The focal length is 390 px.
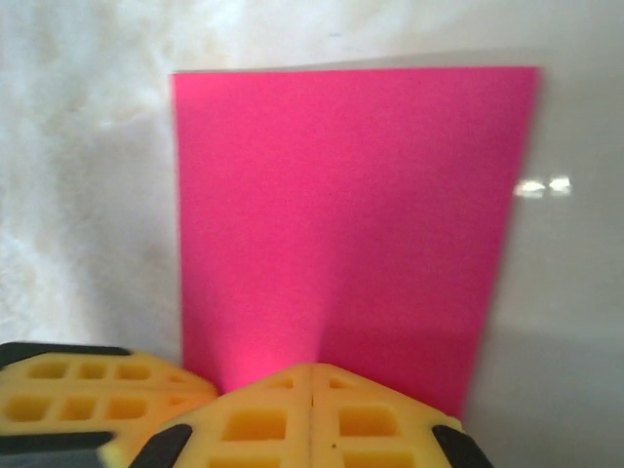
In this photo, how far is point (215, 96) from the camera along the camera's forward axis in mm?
101

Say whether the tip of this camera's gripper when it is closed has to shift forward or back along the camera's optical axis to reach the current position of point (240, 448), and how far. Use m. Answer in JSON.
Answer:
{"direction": "back", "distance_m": 0.035}

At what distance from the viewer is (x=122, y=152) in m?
0.136

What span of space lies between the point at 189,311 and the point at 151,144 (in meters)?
0.056

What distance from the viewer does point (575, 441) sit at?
2.52 inches

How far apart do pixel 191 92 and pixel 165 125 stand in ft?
0.056

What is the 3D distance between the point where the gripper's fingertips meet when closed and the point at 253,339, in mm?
24

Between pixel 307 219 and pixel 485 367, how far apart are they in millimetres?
47

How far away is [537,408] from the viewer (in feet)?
0.219

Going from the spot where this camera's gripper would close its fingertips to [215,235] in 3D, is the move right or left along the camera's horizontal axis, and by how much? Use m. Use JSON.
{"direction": "left", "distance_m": 0.028}

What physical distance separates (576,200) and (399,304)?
0.036 meters

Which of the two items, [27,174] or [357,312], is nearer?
[357,312]

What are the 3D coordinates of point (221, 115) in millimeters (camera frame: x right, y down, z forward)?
(-24, -32, 101)

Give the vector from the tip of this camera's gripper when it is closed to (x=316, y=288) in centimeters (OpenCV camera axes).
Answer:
(0.0, -2.3, -0.2)

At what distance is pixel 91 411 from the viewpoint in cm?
10.5

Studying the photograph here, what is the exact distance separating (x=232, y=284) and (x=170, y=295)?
37mm

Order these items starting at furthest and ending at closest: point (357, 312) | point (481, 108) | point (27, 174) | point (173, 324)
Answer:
point (27, 174), point (173, 324), point (357, 312), point (481, 108)

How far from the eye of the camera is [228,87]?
0.321 ft

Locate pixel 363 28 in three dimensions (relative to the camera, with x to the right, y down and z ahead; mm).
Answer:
(10, -41, 74)

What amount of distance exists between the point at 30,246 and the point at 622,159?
0.862ft

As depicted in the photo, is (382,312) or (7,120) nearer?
(382,312)

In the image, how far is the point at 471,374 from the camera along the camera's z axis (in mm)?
73

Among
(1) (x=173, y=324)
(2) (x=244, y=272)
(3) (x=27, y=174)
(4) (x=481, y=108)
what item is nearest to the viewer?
(4) (x=481, y=108)

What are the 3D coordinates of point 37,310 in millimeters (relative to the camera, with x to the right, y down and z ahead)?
(-168, 44, 232)

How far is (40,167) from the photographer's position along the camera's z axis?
7.36 inches

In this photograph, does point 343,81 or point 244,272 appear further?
point 244,272

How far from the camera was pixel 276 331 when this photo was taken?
10.2 cm
